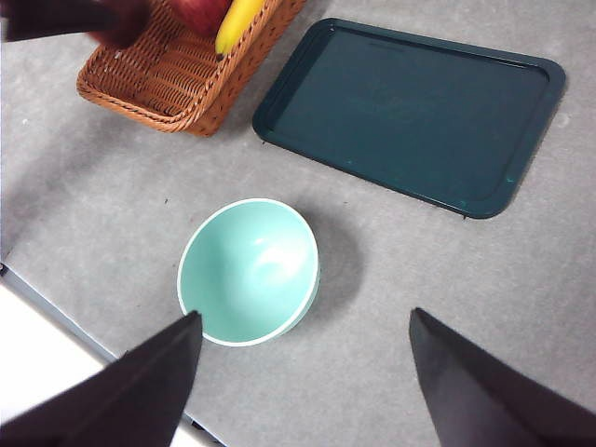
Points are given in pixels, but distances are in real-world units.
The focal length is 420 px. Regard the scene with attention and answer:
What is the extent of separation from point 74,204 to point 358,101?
348 mm

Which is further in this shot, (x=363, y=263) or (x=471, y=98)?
(x=471, y=98)

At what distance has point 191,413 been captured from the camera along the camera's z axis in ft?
1.171

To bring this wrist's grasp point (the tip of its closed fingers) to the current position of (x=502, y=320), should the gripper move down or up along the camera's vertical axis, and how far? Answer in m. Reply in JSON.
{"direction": "down", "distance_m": 0.043}

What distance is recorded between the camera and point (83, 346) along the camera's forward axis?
1.370ft

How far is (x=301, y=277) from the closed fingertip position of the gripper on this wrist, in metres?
0.250

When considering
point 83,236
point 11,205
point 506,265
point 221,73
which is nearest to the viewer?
point 506,265

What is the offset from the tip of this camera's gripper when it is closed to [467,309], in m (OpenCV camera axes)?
(0.122, 0.037, 0.199)

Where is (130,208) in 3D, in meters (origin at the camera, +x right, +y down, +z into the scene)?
(-0.193, -0.016, 0.467)

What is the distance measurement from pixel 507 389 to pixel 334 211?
1.029 feet

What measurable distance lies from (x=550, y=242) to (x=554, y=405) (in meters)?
0.289

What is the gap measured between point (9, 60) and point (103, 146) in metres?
0.311

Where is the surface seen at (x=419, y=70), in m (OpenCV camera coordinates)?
(0.112, -0.150, 0.415)

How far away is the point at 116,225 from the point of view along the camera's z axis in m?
0.462

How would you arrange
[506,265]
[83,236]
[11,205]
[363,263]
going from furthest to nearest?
[11,205] → [83,236] → [363,263] → [506,265]

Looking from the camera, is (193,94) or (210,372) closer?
(210,372)

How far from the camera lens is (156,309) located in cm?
40.7

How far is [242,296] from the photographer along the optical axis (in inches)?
15.09

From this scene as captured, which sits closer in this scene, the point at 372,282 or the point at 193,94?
the point at 372,282

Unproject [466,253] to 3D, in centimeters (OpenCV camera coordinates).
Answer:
(12.9, 2.5, 33.8)

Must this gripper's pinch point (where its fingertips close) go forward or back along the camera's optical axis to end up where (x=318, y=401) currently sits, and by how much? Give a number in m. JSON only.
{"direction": "forward", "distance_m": 0.206}

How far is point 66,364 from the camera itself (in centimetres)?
41.3

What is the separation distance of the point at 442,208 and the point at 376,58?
182mm

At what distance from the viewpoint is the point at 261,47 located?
0.468 m

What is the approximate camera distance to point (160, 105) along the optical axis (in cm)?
50.4

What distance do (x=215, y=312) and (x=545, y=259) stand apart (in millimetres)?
271

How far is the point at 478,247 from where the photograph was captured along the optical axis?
33.7 cm
